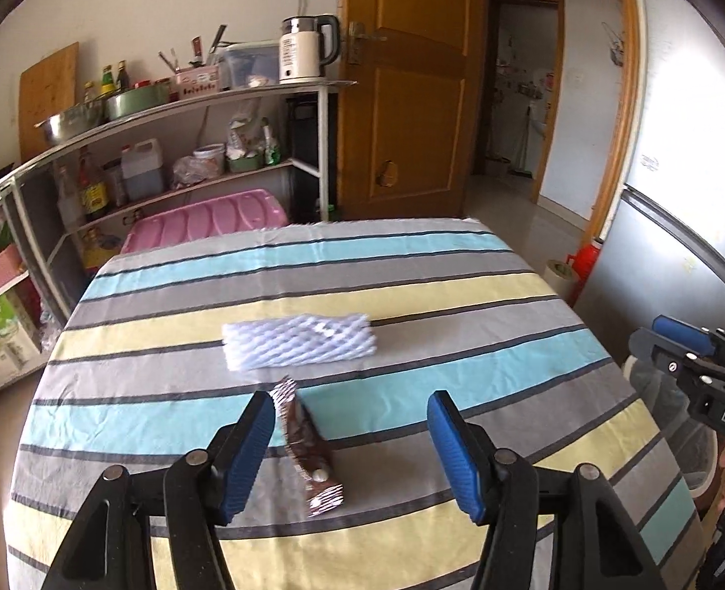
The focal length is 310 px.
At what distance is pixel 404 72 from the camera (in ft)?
3.26

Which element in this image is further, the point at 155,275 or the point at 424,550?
the point at 155,275

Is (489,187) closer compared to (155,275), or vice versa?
(155,275)

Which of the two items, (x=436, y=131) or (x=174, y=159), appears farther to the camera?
(x=436, y=131)

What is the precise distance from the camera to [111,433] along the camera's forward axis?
15.4 cm

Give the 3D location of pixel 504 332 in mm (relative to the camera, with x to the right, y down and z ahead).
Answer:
(133, 34, 263)

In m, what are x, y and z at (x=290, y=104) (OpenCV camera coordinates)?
(-0.305, -0.834, 1.124)

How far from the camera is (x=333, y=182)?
1190mm

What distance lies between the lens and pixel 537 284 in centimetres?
33.3

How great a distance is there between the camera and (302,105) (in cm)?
115.0

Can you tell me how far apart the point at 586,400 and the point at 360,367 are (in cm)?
20.2

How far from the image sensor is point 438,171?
140.6cm

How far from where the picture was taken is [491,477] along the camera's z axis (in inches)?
2.61

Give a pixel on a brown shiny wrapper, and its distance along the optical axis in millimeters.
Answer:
(307, 446), 161 millimeters

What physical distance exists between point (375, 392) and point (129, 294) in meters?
0.30

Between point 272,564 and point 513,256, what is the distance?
0.42m

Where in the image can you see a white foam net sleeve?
(300,341)

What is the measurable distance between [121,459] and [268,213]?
84.0cm

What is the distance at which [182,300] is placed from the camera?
0.914 ft
